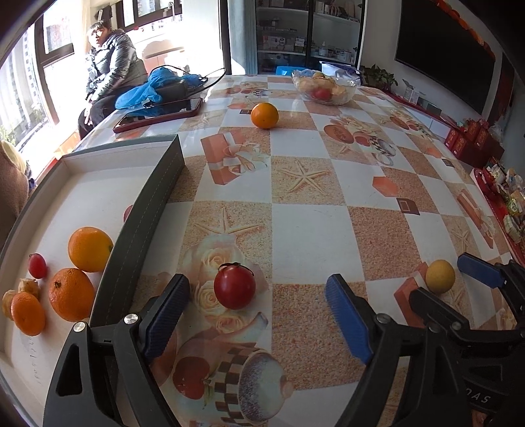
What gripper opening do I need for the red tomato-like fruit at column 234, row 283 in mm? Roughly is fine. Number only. 22
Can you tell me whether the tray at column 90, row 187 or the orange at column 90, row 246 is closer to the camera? orange
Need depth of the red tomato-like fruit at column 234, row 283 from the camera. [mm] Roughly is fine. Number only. 98
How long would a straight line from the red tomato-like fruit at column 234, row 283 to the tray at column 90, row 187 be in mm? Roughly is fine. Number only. 210
